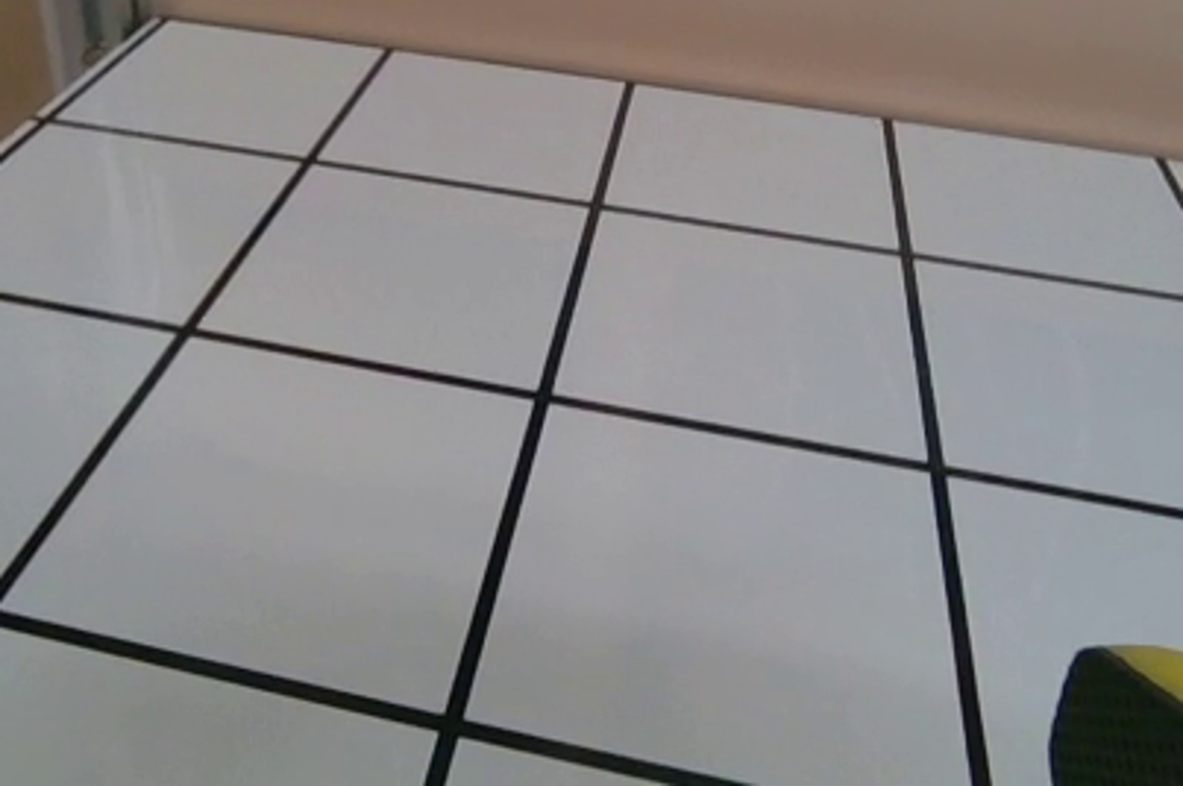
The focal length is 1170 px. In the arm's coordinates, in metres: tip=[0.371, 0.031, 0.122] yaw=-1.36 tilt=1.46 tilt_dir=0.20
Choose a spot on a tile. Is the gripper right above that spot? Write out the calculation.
Tile: at (723, 605)
Going straight down, the gripper lands: below the picture
Gap right in the picture ≈ 0.058 m
Gap up in the picture ≈ 0.112 m
Picture right, in the arm's axes = (cos(yaw), sin(yaw)) = (cos(-1.36), sin(-1.36)) = (0.209, -0.978)
Picture up, in the arm's axes = (-sin(yaw), cos(yaw)) = (0.978, 0.209)
Move = gap right × picture right + gap up × picture up = 0.058 × (0.209, -0.978) + 0.112 × (0.978, 0.209) = (0.122, -0.033) m
New position = tip + move = (0.371, 0.031) + (0.122, -0.033) = (0.493, -0.002) m
Length of the move = √(0.122² + (-0.033)²) = 0.126 m
Lined up (within 0.02 m)? 0.126 ≥ 0.02, so no
